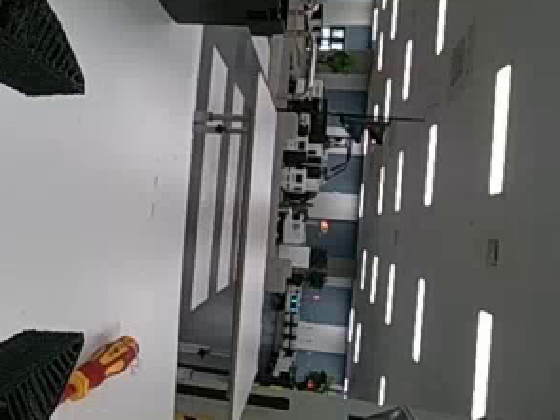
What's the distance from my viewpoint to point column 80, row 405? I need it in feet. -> Close to 1.2 feet.
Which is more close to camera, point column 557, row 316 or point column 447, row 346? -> Should be point column 557, row 316.
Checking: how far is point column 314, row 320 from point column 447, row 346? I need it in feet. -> Looks like 29.0 feet.
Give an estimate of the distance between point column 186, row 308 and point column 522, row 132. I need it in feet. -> Estimated: 10.9 feet.
